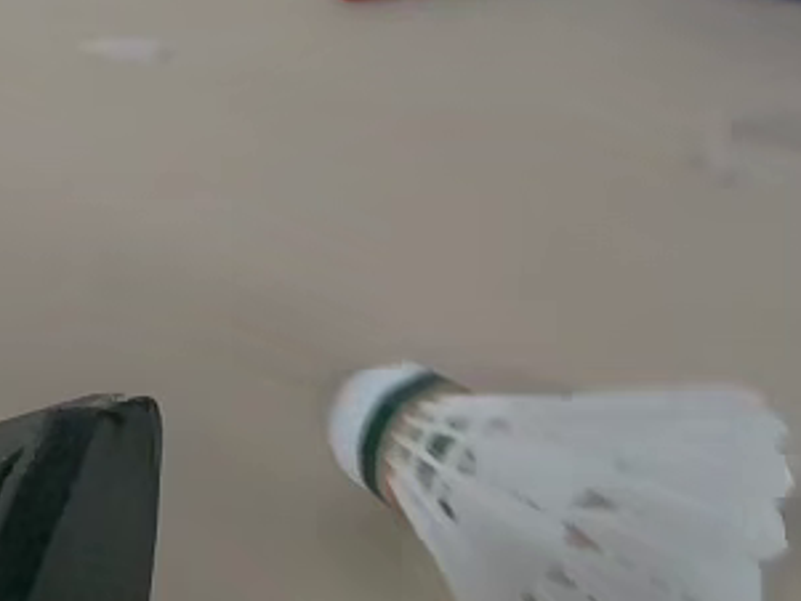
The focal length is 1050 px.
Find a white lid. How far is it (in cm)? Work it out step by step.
Location: (368, 386)
Edge pixels: (338, 463), (393, 366)
Size in pixels = sqrt((393 - 338)**2 + (463 - 366)**2) = 112 px
True size ~ 2.1 cm
Distance from the camera = focal length * true size / size in pixels = 1050 * 2.1 / 112 = 19.7 cm
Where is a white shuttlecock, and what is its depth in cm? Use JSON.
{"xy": [600, 527], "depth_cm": 15.2}
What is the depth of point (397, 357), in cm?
22.1
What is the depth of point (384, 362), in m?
0.219
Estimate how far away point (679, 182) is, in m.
0.274
